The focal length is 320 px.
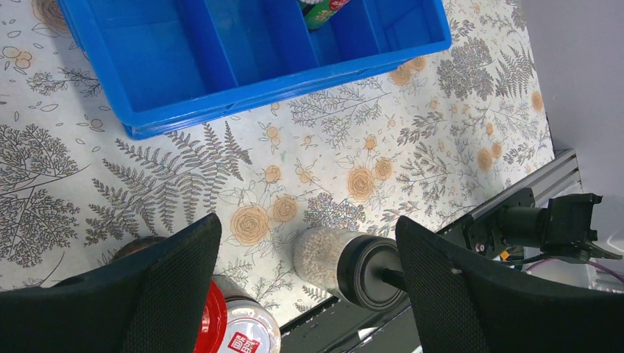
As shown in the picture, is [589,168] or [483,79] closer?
[483,79]

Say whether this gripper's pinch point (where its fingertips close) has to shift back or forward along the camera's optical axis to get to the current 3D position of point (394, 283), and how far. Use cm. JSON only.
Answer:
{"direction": "forward", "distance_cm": 9.7}

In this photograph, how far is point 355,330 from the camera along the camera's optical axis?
1.232 ft

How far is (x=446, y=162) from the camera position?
471mm

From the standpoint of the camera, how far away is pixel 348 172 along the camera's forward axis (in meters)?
0.382

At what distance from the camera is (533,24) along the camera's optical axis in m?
0.612

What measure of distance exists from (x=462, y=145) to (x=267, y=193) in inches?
13.03

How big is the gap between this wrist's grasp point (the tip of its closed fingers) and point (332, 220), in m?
0.222

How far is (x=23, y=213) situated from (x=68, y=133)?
0.068 m

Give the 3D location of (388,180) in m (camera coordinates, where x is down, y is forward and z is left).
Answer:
(0.001, 0.414, -0.098)

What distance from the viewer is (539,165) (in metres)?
0.605

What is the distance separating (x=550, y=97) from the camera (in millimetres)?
660

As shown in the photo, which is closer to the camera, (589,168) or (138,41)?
(138,41)

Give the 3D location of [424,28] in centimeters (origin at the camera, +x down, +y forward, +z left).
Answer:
(-17.8, 36.7, -13.0)

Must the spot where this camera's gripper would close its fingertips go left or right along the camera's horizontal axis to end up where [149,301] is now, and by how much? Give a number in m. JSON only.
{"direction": "left", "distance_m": 0.041}

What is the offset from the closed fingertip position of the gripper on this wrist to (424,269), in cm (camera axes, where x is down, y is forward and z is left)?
(1.3, -3.9, -4.1)

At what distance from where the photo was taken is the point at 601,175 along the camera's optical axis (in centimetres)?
65.6

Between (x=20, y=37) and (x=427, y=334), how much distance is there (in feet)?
1.094

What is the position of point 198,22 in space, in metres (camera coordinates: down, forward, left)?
(-0.135, 0.268, 0.099)

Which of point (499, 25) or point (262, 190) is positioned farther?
point (499, 25)

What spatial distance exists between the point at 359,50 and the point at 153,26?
8.19 inches

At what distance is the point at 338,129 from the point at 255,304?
0.738ft

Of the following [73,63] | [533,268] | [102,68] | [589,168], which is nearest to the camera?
[102,68]

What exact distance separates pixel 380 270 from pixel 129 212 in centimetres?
21.8

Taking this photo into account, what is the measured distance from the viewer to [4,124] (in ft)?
0.760

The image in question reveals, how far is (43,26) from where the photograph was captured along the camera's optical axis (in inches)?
9.65

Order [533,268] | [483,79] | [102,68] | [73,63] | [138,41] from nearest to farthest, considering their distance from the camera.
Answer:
[102,68]
[73,63]
[138,41]
[483,79]
[533,268]
